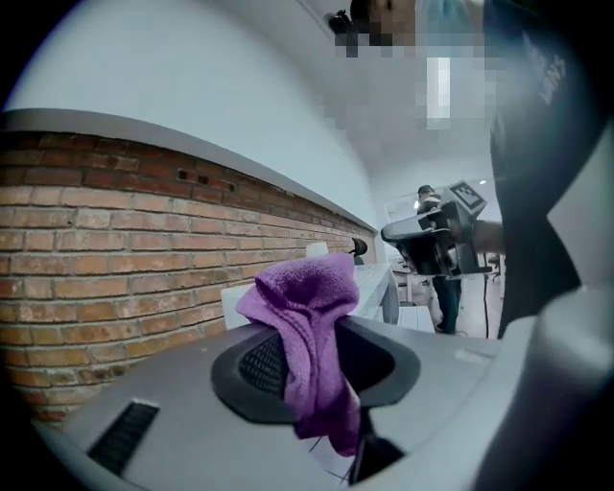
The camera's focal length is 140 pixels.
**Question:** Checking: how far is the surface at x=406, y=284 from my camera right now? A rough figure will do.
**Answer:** Looking through the camera, the surface at x=406, y=284 is about 1383 mm away.

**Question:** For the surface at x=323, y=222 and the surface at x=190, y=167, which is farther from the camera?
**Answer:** Looking at the surface at x=323, y=222 and the surface at x=190, y=167, the one further back is the surface at x=323, y=222.

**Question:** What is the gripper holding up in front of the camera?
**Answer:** A purple cloth

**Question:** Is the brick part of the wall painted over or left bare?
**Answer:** The bricks are left bare, showing their reddish-brown colour.

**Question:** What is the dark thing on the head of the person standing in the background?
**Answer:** A dark cap

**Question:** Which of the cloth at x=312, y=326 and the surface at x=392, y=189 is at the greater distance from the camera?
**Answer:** Measured from the camera, the farther of the cloth at x=312, y=326 and the surface at x=392, y=189 is the surface at x=392, y=189.

